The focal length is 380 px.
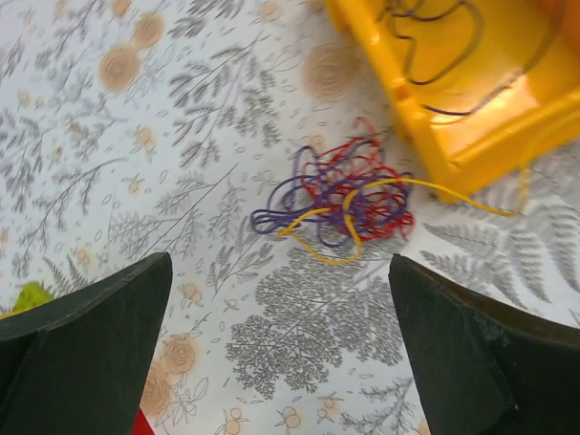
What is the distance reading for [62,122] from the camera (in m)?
0.329

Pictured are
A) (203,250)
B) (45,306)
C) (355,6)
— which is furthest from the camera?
(203,250)

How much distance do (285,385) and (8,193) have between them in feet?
1.012

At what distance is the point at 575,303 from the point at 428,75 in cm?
16.3

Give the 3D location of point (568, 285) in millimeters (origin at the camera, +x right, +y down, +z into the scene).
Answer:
(163, 40, 219)

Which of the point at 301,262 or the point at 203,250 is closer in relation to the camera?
the point at 301,262

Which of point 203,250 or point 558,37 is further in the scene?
point 203,250

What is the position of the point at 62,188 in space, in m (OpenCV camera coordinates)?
(-0.202, -0.025, 0.326)

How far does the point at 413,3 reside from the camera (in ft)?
0.803

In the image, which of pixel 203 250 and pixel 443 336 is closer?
pixel 443 336

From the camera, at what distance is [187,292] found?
11.35 inches

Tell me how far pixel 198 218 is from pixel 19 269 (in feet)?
0.629

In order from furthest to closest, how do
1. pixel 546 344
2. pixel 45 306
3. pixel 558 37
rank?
pixel 558 37
pixel 45 306
pixel 546 344

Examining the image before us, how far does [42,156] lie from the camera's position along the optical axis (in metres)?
0.334

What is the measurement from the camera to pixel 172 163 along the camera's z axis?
0.970 feet

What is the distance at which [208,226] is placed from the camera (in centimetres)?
28.5

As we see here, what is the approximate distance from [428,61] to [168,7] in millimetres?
210

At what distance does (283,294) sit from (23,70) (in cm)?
32.2

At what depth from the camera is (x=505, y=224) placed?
0.230 m

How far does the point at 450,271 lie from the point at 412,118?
0.112m

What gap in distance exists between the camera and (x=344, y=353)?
0.254m

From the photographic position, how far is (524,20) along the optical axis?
0.748 ft

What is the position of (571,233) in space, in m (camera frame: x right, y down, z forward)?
(0.165, 0.010, 0.220)
